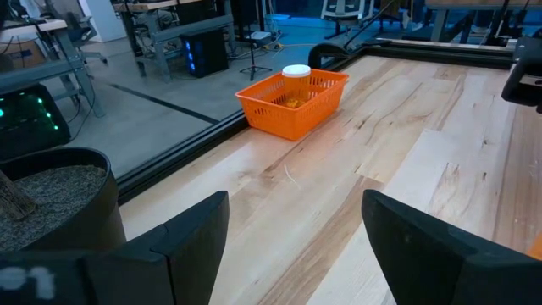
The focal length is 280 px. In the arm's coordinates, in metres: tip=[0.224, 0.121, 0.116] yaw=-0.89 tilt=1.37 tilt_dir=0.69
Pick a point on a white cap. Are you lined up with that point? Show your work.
White cap: pixel (296, 71)
Spot straight below the gripper: below the image
Gap right in the image ≈ 0.024 m
Gap up in the image ≈ 0.350 m
Image right, in the arm's axes = (cos(yaw), sin(yaw)) = (cos(-0.89), sin(-0.89)) = (0.629, -0.777)
Image up, in the arm's axes = (-sin(yaw), cos(yaw)) = (0.777, 0.629)
Move = gap right × image right + gap up × image up = 0.024 × (0.629, -0.777) + 0.350 × (0.777, 0.629) = (0.287, 0.202) m
Goal = tip + move = (0.224, 0.121) + (0.287, 0.202) = (0.511, 0.323) m
Distance to move = √(0.287² + 0.202²) = 0.351 m
Lined up (within 0.02 m)? 0.351 ≥ 0.02, so no
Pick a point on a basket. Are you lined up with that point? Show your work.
Basket: pixel (286, 122)
Spot straight below the gripper: below the image
Gap right in the image ≈ 0.003 m
Gap up in the image ≈ 0.258 m
Image right, in the arm's axes = (cos(yaw), sin(yaw)) = (cos(-0.89), sin(-0.89)) = (0.629, -0.777)
Image up, in the arm's axes = (-sin(yaw), cos(yaw)) = (0.777, 0.629)
Move = gap right × image right + gap up × image up = 0.003 × (0.629, -0.777) + 0.258 × (0.777, 0.629) = (0.202, 0.160) m
Goal = tip + move = (0.224, 0.121) + (0.202, 0.160) = (0.426, 0.281) m
Distance to move = √(0.202² + 0.160²) = 0.258 m
Lined up (within 0.02 m)? 0.258 ≥ 0.02, so no
